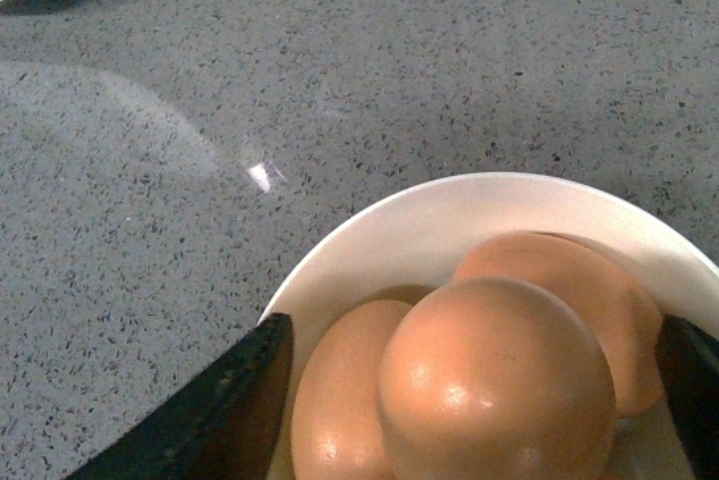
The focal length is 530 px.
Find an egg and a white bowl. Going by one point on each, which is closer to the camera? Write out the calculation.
Egg: at (494, 398), depth ≈ 7.6 cm
White bowl: at (403, 245), depth ≈ 13.9 cm
Compare the depths: 7.6 < 13.9
Closer to the camera: egg
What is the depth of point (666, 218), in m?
0.169
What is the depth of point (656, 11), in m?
0.212
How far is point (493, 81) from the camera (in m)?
0.210
